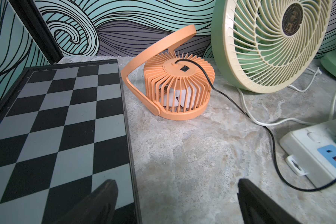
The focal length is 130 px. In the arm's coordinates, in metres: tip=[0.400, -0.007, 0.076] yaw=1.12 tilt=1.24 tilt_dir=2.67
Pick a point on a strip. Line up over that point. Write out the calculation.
Strip: at (310, 155)
Going straight down, the gripper lands at: (174, 204)
Error right in the picture ~ 0.180 m
Error up in the picture ~ 0.048 m
Picture right, in the arm's axes = (cos(yaw), sin(yaw)) = (cos(1.12), sin(1.12)) = (0.436, 0.900)
Picture up, in the arm's axes = (-sin(yaw), cos(yaw)) = (-0.900, 0.436)
Move = error right * picture right + error up * picture up = 0.180 * (0.436, 0.900) + 0.048 * (-0.900, 0.436) = (0.035, 0.183) m
Goal = tip + move = (0.400, -0.007) + (0.035, 0.183) = (0.435, 0.176) m
Length of the move = sqrt(0.035**2 + 0.183**2) = 0.186 m
Lined up before moving (within 0.02 m)? 0.186 >= 0.02, so no
